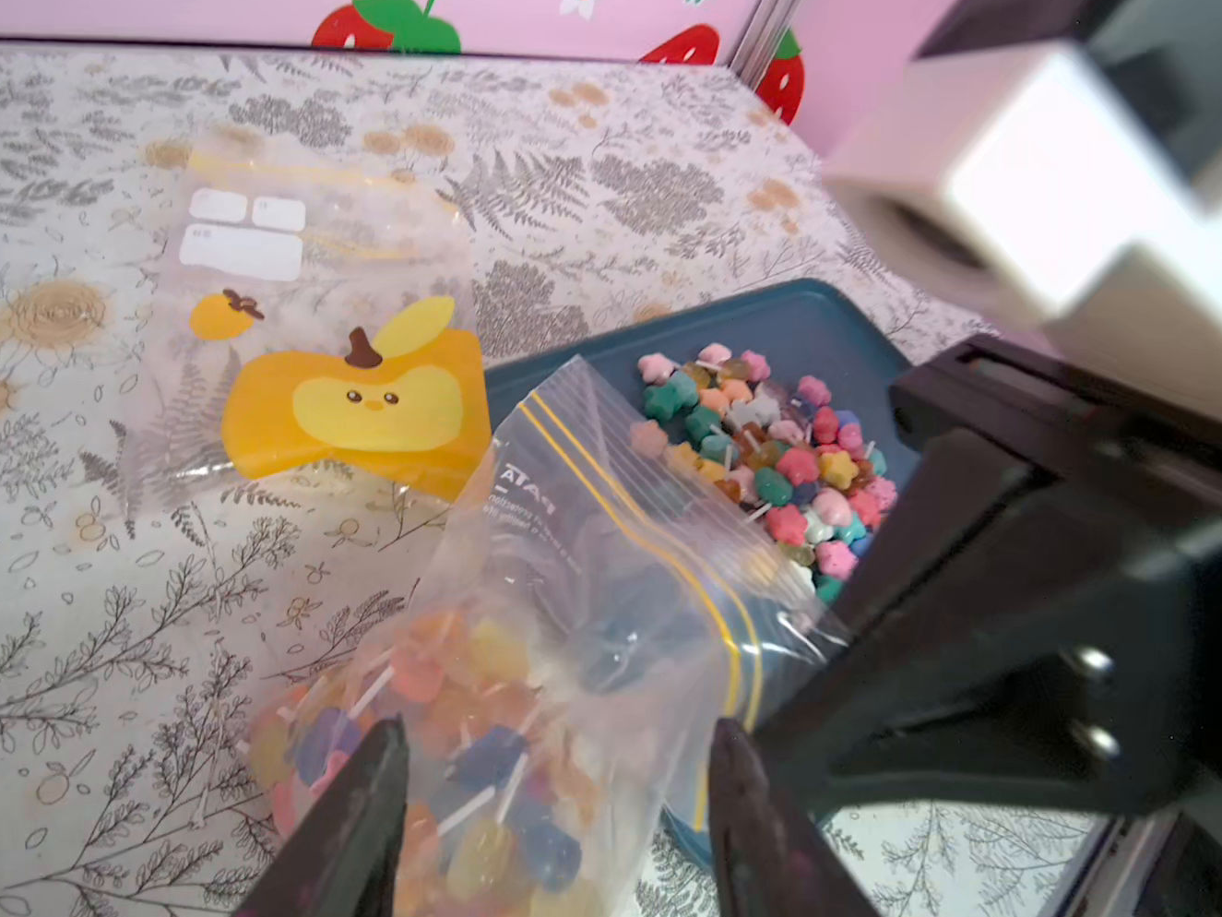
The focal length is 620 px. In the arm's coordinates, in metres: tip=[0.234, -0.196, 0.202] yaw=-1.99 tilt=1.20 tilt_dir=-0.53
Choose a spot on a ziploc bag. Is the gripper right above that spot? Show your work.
Ziploc bag: pixel (324, 387)
Where the gripper would land: (423, 876)
Offset right in the image ~ -0.079 m
Offset up in the image ~ 0.178 m
Image right, in the arm's axes = (cos(yaw), sin(yaw)) = (cos(-1.99), sin(-1.99)) = (-0.407, -0.913)
Image up, in the arm's axes = (-sin(yaw), cos(yaw)) = (0.913, -0.407)
Move = offset right * image right + offset up * image up = -0.079 * (-0.407, -0.913) + 0.178 * (0.913, -0.407) = (0.195, 0.000) m
New position = tip + move = (0.234, -0.196) + (0.195, 0.000) = (0.429, -0.196) m
Distance to move = sqrt(0.195**2 + 0.000**2) = 0.195 m
Lined up (within 0.02 m)? 0.195 >= 0.02, so no
